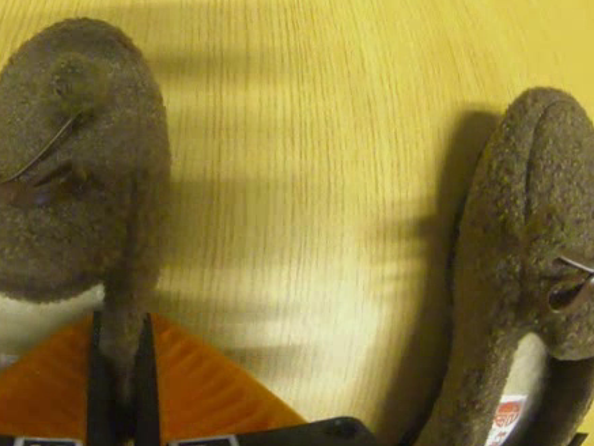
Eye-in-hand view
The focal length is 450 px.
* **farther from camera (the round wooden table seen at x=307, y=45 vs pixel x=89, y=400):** The round wooden table seen at x=307, y=45.
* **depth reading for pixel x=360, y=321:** 20.4 centimetres.
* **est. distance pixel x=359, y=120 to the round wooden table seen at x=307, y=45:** 5.2 centimetres.
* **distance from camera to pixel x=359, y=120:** 21.3 centimetres.
